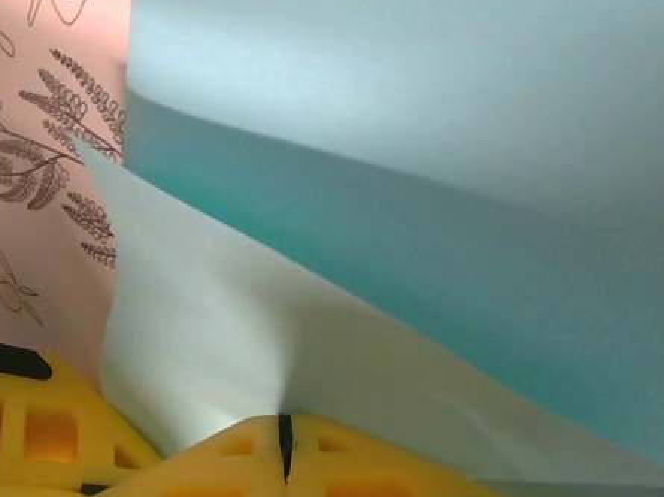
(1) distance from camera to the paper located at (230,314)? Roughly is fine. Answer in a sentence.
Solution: The depth is 9 cm.
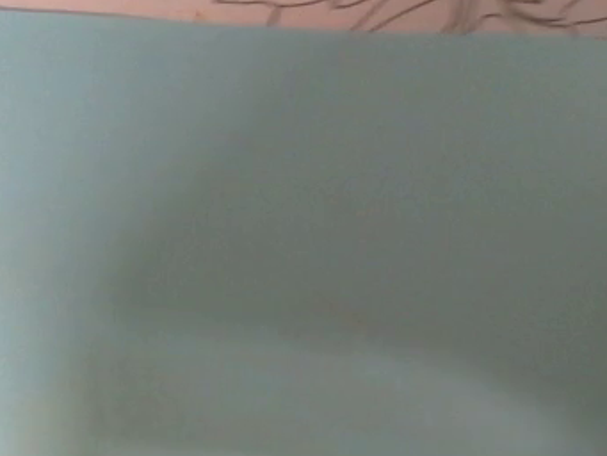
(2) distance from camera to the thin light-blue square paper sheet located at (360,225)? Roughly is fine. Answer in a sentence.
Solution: The depth is 9 cm.
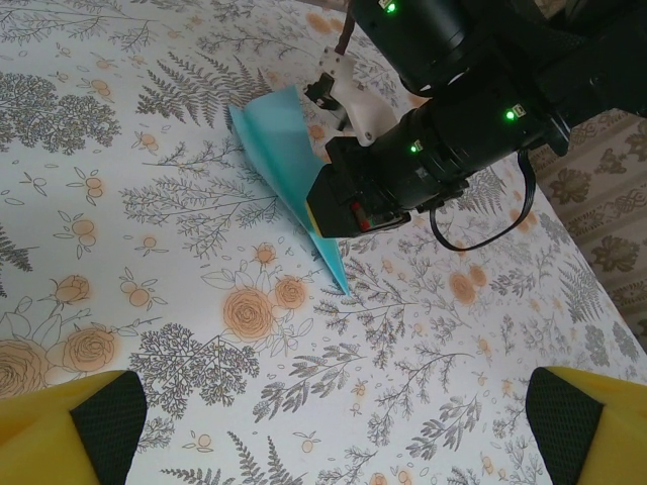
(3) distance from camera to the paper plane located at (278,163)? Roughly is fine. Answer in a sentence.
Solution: The depth is 36 cm.
